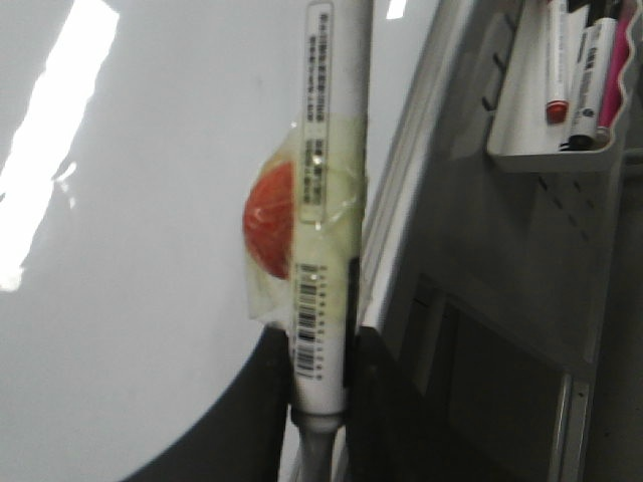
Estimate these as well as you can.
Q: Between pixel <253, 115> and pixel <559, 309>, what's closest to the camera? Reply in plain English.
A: Pixel <253, 115>, by the look of it.
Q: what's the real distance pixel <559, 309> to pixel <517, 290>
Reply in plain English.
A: About 9.8 cm apart.
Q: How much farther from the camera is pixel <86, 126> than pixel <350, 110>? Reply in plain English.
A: 12.2 cm farther.
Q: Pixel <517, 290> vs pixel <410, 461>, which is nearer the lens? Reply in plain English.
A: Going with pixel <410, 461>.
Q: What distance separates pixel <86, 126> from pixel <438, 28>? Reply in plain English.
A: The distance is about 17.3 cm.
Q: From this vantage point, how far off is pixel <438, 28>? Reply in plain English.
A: Estimated at 24.9 cm.
